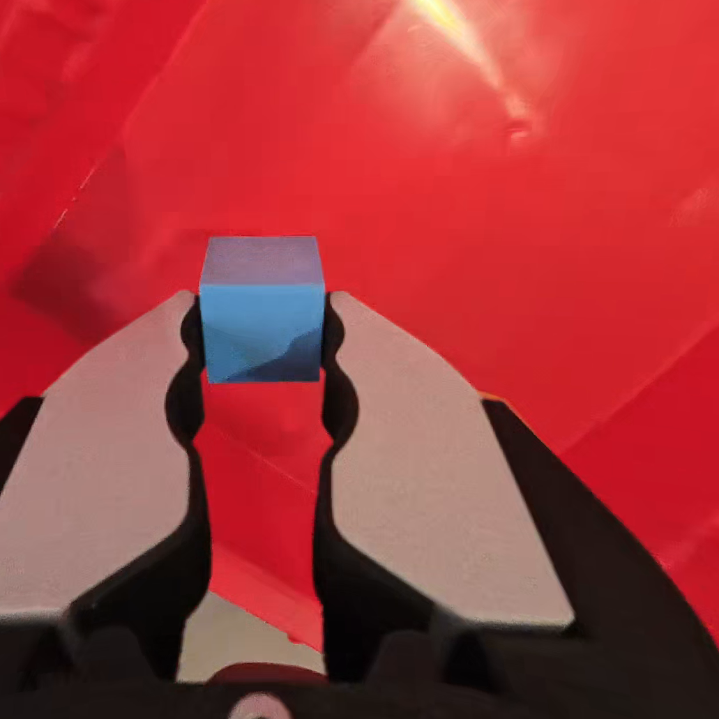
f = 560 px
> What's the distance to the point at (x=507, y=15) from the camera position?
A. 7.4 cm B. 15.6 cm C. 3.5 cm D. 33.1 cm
B
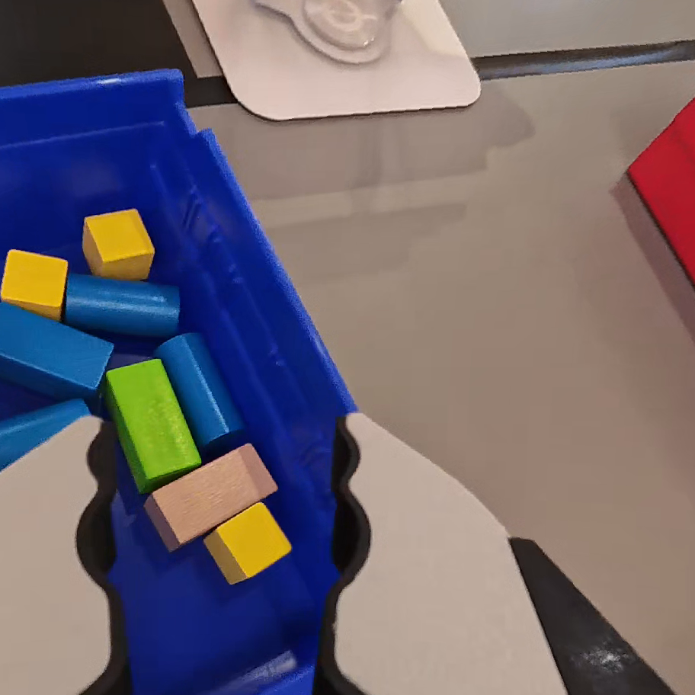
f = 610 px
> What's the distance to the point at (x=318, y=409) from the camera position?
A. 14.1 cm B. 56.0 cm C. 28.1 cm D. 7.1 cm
C
